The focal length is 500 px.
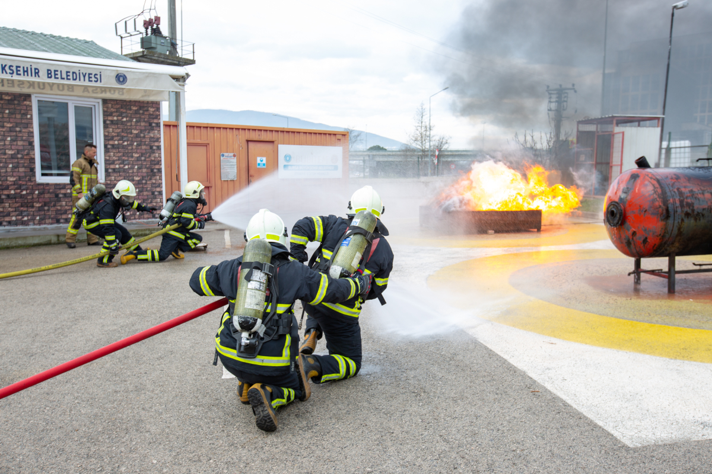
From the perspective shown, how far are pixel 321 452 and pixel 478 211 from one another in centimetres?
951

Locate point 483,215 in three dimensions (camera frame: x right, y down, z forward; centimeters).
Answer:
(296, -50, 1167)

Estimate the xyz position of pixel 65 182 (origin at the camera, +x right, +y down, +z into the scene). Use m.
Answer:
(-6.29, -1.17, 10.84)

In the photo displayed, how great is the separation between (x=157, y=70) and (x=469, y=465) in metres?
10.0

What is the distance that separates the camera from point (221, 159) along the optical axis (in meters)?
14.7

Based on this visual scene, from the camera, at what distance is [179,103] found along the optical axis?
11.7 metres

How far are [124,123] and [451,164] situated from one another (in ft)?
98.7

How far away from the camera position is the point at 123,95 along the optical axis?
33.6 ft

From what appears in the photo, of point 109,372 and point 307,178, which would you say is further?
point 307,178

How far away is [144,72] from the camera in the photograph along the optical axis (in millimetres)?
9906

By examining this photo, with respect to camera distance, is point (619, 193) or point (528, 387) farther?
point (619, 193)

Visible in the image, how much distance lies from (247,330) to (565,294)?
4.72m

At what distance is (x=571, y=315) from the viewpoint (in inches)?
213

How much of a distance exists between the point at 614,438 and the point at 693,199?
14.2ft

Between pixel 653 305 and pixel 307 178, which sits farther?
pixel 307 178

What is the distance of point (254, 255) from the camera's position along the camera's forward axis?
293cm

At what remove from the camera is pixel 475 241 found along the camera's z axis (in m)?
10.7

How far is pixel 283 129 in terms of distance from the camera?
15.8 metres

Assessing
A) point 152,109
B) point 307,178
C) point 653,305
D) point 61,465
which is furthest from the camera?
point 307,178

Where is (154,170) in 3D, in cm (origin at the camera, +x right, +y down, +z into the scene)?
(-488, -162, 1213)

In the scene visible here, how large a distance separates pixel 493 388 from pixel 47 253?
8380mm

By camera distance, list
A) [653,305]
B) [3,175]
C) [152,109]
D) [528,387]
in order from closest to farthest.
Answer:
[528,387], [653,305], [3,175], [152,109]

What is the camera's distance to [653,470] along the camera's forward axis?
2.59m
